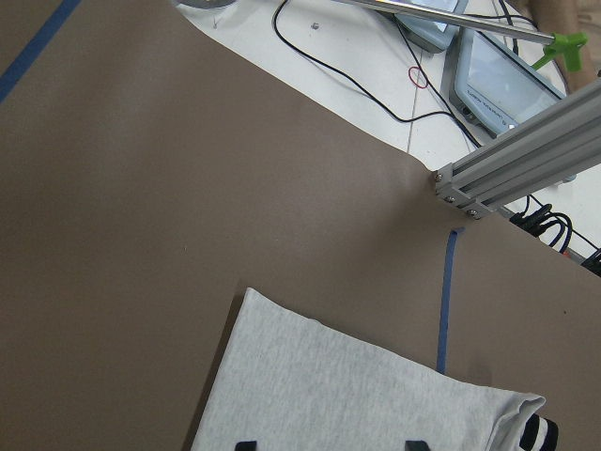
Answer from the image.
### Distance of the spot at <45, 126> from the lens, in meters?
0.294 m.

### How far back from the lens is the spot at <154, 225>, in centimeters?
30.7 cm.

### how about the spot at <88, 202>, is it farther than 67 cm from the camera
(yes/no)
No.

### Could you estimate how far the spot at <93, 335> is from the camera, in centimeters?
26.5 cm.

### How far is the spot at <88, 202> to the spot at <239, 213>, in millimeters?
107 mm.

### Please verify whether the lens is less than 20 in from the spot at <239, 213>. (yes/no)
Yes.

